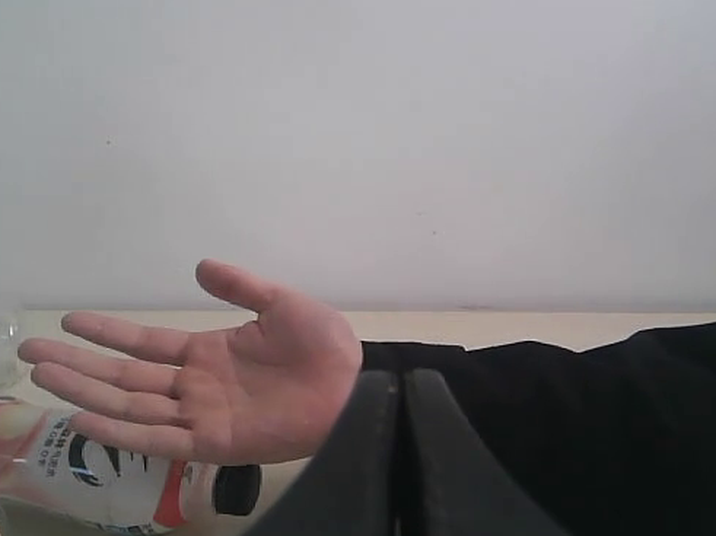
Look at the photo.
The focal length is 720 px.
### How far ahead of the fingertips, along the approach axis, is the bottle at (0, 447)?
(a) 71 centimetres (b) 120 centimetres (c) 25 centimetres (d) 42 centimetres
c

### Side offset from my fingertips to the bottle at (0, 447)?
(a) left 23 centimetres (b) right 23 centimetres
a

### From the hand camera, give the bottle at (0, 447)'s vertical offset from the gripper centerline.
(a) down 19 centimetres (b) up 19 centimetres
a

